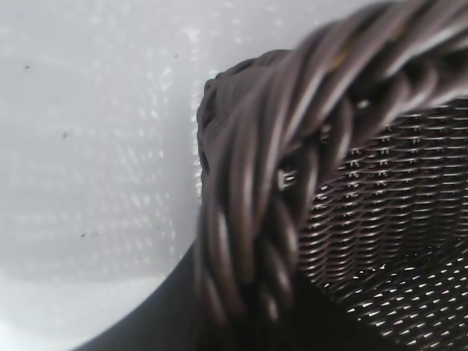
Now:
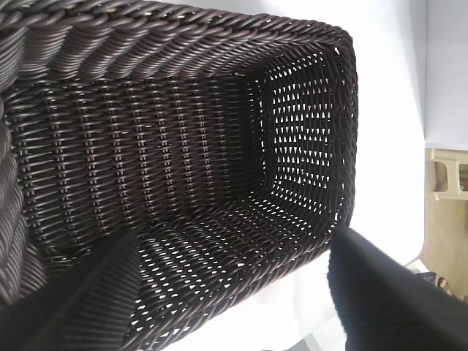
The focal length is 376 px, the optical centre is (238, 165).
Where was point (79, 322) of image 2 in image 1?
on the gripper
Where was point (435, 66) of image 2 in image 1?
out of view
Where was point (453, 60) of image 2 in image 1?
out of view
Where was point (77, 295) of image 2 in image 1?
on the gripper
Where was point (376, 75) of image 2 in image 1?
out of view
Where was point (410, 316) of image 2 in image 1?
on the gripper
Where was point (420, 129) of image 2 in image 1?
out of view
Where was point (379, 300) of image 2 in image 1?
on the gripper
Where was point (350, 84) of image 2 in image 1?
out of view
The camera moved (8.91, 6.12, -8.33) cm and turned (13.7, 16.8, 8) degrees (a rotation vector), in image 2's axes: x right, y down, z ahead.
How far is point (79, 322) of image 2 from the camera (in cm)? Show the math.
Same point in image 1: it moves with the camera, so can't triangulate
Estimated depth ≈ 6.7 cm
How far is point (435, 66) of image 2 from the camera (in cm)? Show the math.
Same point in image 1: out of view, so can't triangulate
Estimated depth ≈ 63.7 cm
